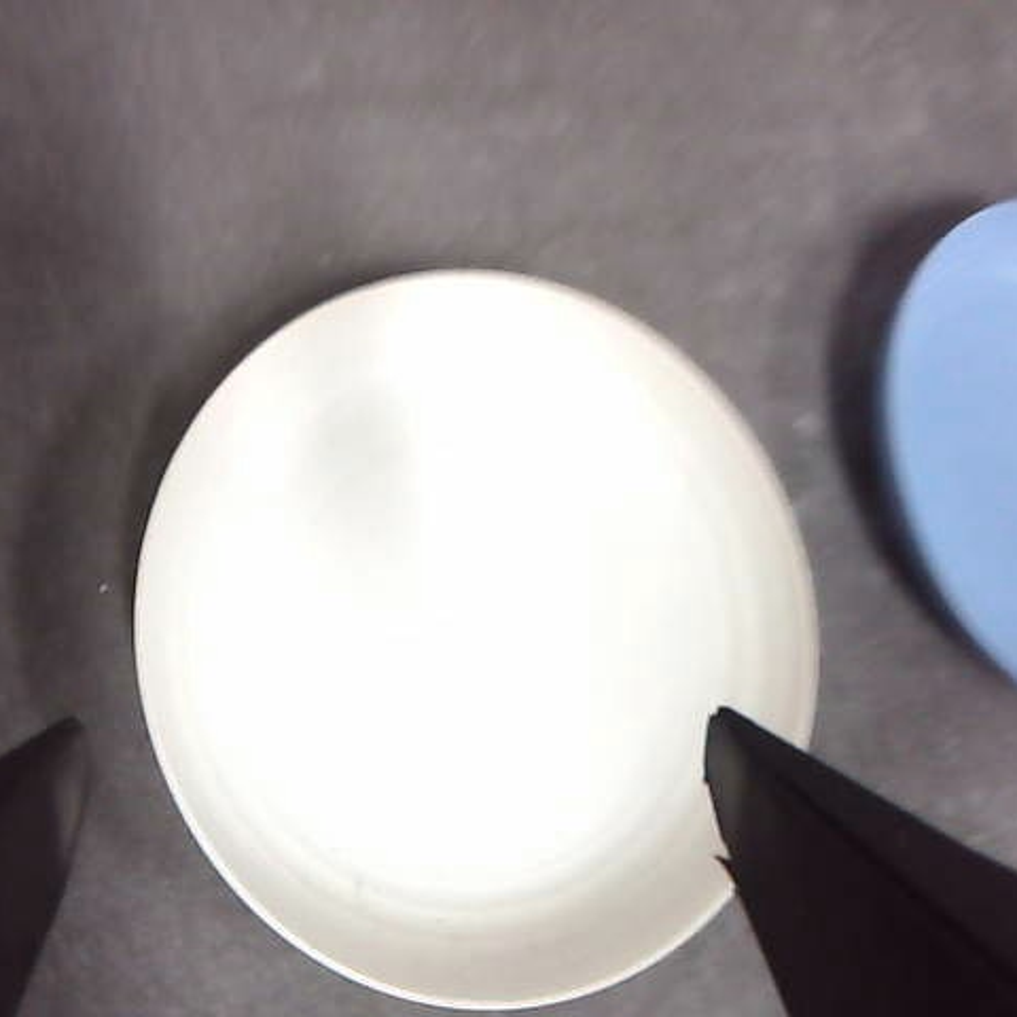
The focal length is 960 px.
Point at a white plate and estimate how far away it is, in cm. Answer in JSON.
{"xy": [473, 551], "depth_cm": 29.7}
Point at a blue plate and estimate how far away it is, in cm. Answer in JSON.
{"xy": [971, 397], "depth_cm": 36.5}
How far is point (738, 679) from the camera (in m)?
0.310
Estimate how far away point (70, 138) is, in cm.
28.3
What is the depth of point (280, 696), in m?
0.272
